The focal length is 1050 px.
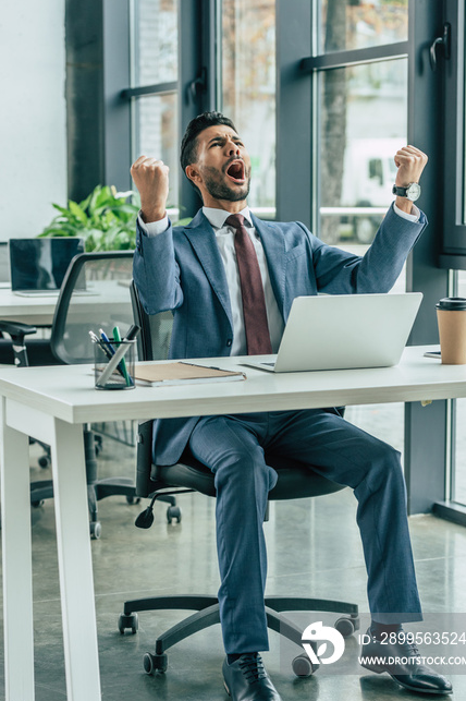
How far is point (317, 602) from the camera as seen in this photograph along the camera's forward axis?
2.59m

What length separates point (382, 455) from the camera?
235cm

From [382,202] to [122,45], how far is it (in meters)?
2.60

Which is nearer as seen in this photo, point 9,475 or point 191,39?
point 9,475

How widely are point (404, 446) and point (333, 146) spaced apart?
133 centimetres

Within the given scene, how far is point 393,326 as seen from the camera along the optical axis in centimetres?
219

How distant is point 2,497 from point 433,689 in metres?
1.03

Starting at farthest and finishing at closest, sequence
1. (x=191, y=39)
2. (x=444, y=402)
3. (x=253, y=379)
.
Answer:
(x=191, y=39)
(x=444, y=402)
(x=253, y=379)

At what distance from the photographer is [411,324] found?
220cm

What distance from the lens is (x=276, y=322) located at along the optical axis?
105 inches

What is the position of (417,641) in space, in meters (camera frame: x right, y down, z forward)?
(0.46, 0.73, 2.63)

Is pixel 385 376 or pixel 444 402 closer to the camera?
pixel 385 376

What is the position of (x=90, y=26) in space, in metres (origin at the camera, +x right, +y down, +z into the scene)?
(-0.83, -1.88, 6.13)

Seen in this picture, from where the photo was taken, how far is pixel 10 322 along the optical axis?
3.81 meters

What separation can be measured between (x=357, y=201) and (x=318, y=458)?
6.68 ft

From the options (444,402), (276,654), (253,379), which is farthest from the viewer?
(444,402)

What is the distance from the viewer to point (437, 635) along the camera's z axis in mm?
2669

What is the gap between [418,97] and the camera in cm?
358

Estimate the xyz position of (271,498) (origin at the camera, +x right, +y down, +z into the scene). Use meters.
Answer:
(0.09, 0.33, 2.37)

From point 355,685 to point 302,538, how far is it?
1.21m

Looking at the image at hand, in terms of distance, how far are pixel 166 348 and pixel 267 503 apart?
1.97 feet

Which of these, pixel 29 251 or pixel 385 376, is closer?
pixel 385 376

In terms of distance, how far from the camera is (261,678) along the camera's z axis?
2.20 m
